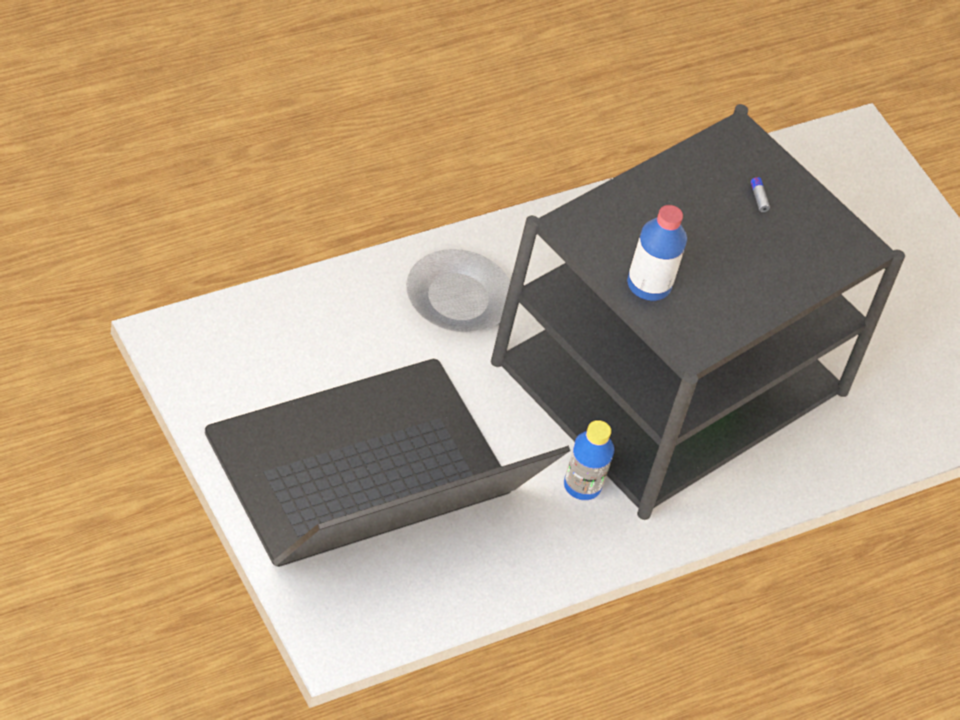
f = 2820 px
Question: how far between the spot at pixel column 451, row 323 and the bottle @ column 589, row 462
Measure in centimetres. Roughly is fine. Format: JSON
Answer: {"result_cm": 34}

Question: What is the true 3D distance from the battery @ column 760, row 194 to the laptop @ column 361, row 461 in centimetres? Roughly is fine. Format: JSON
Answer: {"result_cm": 64}

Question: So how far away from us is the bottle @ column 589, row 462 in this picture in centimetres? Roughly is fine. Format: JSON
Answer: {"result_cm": 374}

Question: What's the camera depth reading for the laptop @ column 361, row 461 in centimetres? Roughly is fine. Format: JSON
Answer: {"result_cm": 377}

